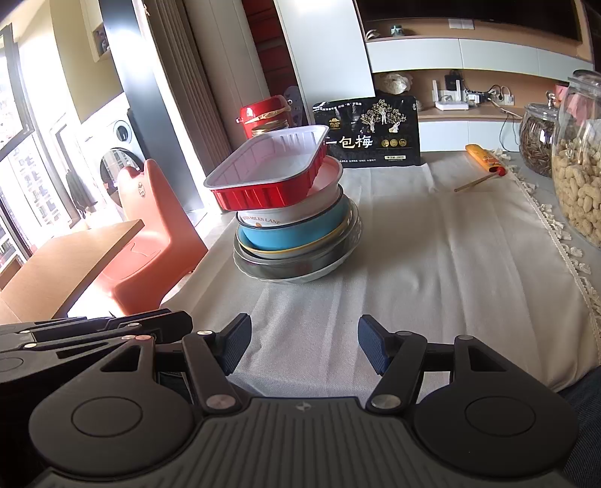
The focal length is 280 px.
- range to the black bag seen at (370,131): 57.5 centimetres
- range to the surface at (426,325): 27.1 centimetres
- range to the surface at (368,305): 31.6 centimetres
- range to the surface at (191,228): 84.8 centimetres
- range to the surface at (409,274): 33.5 centimetres
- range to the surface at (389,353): 8.7 centimetres
